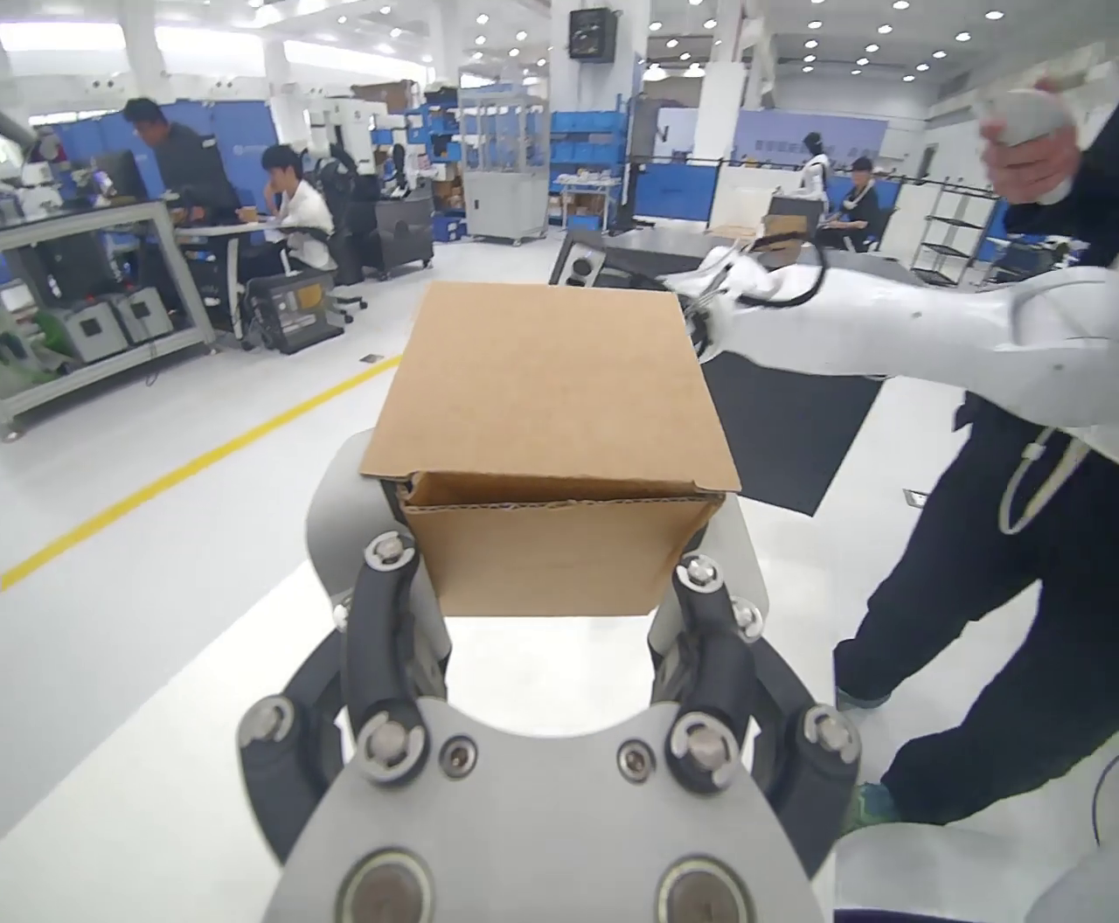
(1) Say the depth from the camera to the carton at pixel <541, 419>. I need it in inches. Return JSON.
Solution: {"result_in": 4.1}
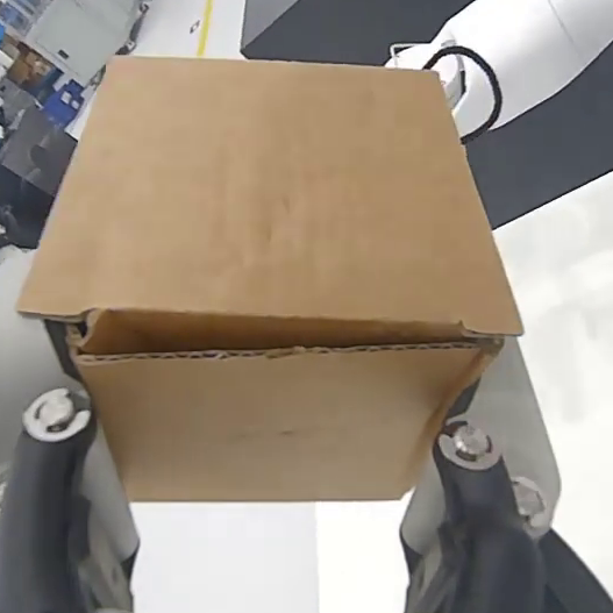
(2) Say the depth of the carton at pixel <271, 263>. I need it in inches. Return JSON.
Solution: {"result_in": 3.9}
